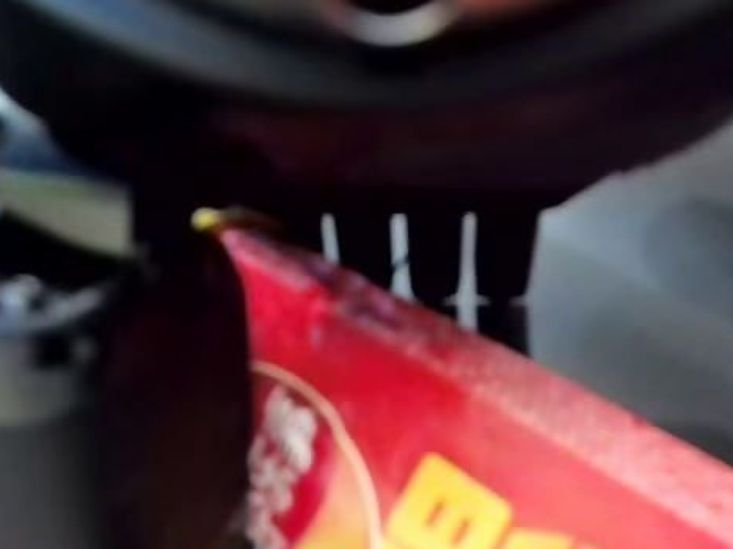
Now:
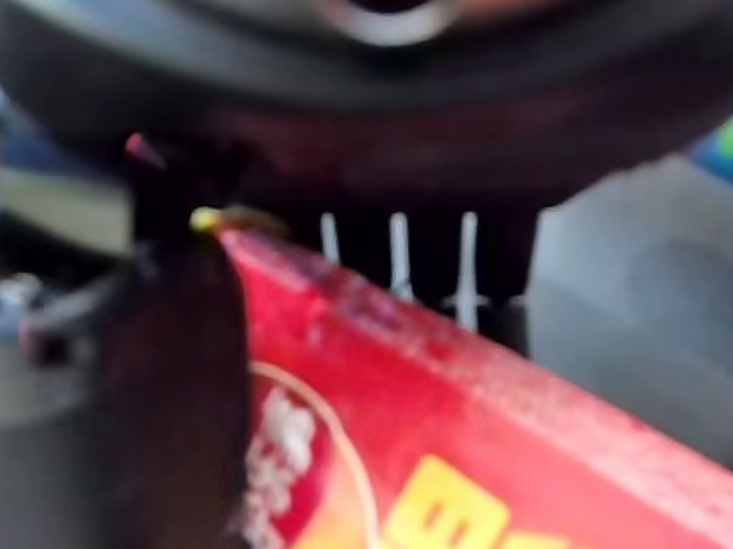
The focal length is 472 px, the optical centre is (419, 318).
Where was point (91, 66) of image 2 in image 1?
on the gripper
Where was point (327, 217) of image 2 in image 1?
on the gripper
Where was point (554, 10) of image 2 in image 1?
on the gripper
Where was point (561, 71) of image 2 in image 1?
on the gripper
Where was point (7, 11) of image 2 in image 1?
on the gripper
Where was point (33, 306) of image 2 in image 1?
on the gripper
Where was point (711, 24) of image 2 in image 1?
on the gripper
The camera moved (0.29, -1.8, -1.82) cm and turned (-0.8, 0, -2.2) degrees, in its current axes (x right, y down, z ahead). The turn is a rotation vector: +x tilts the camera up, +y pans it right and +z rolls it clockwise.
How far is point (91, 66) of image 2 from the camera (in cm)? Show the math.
In image 1: it moves with the camera, so can't triangulate
Depth by eye ≈ 4.6 cm
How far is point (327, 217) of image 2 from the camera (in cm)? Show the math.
In image 1: it moves with the camera, so can't triangulate
Depth by eye ≈ 11.1 cm
